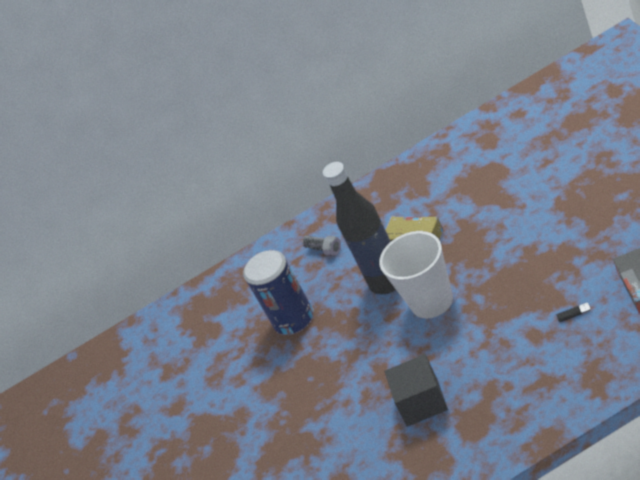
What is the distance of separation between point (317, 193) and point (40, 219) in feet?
1.642

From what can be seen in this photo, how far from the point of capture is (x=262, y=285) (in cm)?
207.4

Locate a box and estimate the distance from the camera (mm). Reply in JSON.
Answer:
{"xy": [416, 390], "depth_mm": 1911}

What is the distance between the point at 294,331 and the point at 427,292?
230mm

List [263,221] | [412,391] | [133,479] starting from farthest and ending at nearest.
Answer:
[263,221]
[133,479]
[412,391]

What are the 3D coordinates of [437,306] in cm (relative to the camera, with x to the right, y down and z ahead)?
(16.7, 9.5, 205.3)

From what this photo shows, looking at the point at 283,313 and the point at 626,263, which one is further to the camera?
the point at 283,313

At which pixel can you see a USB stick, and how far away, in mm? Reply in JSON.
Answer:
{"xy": [572, 312], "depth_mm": 1969}

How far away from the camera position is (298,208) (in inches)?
101.93

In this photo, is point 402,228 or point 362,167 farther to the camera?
point 362,167

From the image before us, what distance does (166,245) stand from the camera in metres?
2.520

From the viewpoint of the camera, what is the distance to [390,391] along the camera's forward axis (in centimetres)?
200.0

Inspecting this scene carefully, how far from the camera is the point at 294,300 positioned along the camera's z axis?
2.110m

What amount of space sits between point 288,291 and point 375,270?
130 millimetres

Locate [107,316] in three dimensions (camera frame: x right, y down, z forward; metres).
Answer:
(-0.376, 0.135, 2.553)

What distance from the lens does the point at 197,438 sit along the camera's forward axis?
81.56 inches

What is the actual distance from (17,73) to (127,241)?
384 millimetres

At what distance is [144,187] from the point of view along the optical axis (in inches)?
96.02

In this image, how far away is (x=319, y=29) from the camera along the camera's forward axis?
2407 millimetres
